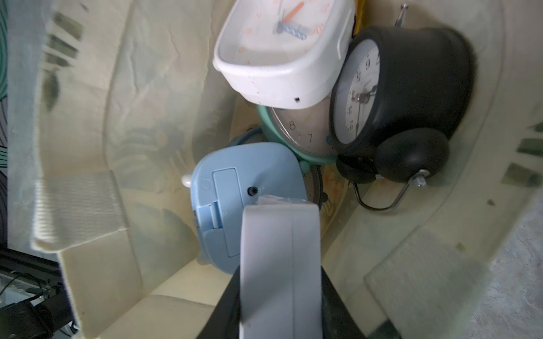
* **the point at <329, 136> camera distance:** 16.7 centimeters.
* **the black bell clock @ <411, 87> range from camera:** 9.6 centimeters.
* **camera proximity the point at <426, 104> vs the pale square alarm clock @ <228, 195>:** The point at <426, 104>.
* **the point at <259, 47> depth:** 12.9 centimeters.
* **nearer the camera, the point at <149, 171> or the point at <74, 157>:** The point at <74, 157>.
